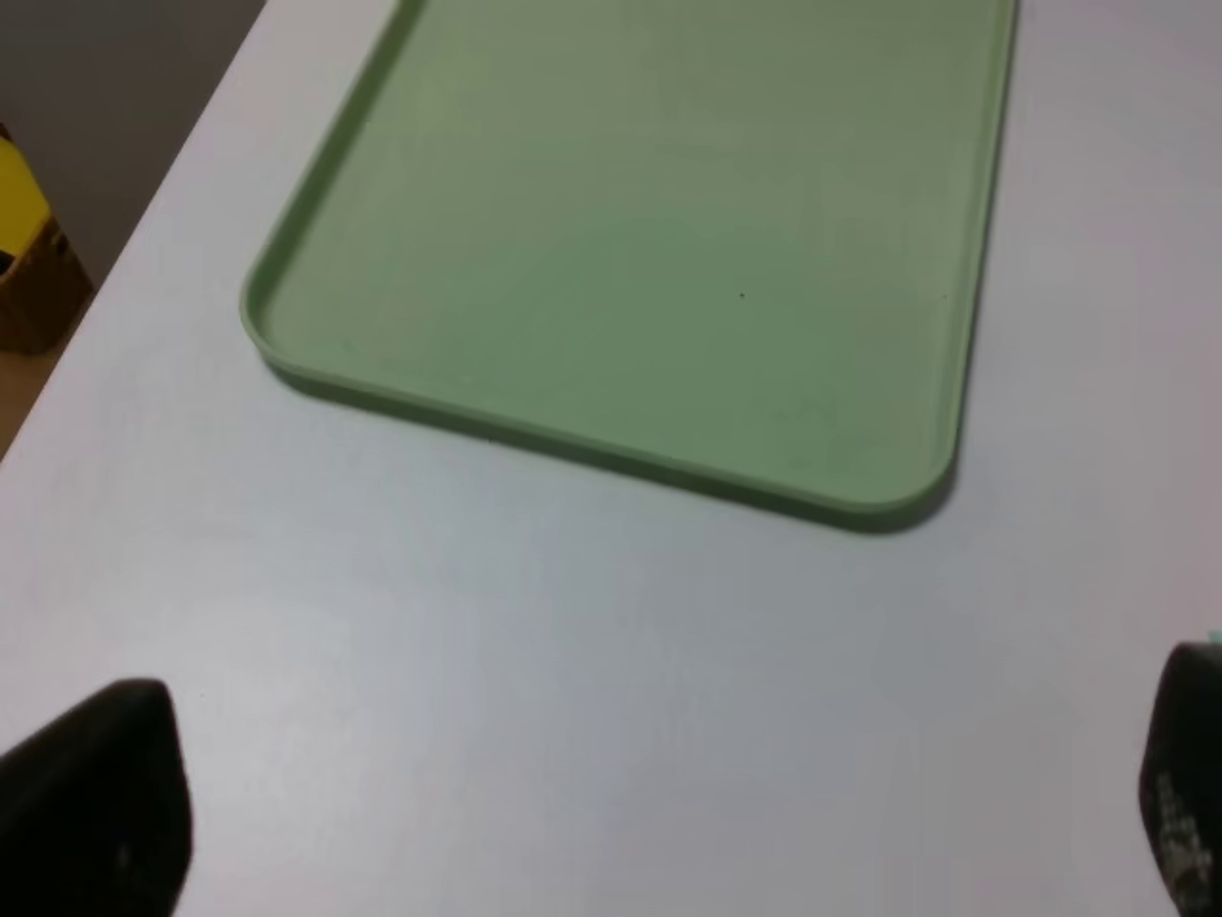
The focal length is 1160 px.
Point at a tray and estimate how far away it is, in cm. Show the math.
Position in the image: (650, 230)
Edge pixels: (307, 176), (981, 270)
Apparent size = √((981 - 307)² + (270 - 176)²) = 681 px
Actual size ≈ 27.0 cm
Depth = focal length · actual size / apparent size = 1160 · 27.0 / 681 = 46.0 cm
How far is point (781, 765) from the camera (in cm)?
35.8
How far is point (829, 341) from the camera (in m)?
0.439
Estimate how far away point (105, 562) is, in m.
0.392
